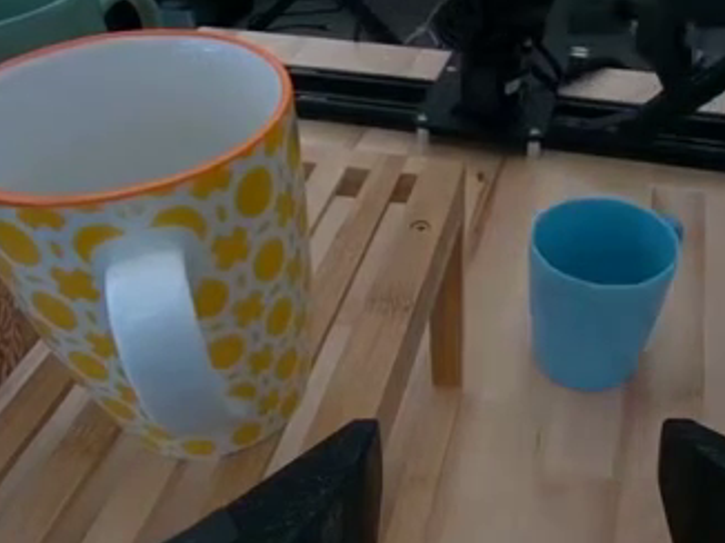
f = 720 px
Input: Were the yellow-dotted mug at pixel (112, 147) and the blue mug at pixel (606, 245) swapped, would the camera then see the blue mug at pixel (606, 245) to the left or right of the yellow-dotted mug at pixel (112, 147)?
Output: left
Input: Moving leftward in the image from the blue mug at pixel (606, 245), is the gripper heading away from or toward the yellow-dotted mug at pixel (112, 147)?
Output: toward
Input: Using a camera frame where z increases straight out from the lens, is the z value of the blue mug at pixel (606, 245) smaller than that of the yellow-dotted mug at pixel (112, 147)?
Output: no
